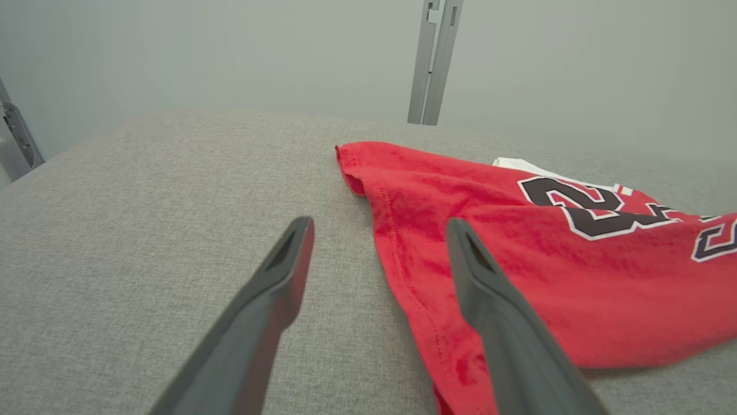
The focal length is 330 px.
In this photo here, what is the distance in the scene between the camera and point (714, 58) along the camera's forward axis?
2.299 ft

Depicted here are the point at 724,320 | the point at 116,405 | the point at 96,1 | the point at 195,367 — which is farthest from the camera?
the point at 96,1

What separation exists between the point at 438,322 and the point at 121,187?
0.983 feet

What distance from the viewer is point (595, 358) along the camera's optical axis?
0.570 ft

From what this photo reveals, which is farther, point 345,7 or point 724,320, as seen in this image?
point 345,7

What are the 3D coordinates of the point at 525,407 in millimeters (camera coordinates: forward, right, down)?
(57, 28, 36)

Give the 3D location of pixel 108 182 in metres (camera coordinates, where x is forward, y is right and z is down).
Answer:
(0.303, -0.243, -0.024)

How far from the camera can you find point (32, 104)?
79.8 cm

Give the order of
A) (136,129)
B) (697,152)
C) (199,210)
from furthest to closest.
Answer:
(697,152)
(136,129)
(199,210)

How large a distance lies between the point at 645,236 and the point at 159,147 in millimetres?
455

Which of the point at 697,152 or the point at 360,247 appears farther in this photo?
the point at 697,152

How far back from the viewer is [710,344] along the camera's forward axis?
0.588ft

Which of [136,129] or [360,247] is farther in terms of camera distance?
[136,129]

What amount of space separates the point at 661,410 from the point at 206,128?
489mm

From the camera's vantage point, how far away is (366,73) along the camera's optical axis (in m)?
0.754

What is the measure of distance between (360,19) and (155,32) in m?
0.454

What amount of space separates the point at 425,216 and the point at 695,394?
19.5 centimetres

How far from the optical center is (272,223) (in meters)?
0.264

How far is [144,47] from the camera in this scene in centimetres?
72.9

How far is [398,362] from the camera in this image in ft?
0.613

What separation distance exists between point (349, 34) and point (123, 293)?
0.668m

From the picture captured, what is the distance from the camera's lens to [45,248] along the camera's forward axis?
0.233 m

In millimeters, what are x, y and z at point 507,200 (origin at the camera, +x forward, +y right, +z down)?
(258, 109, -6)
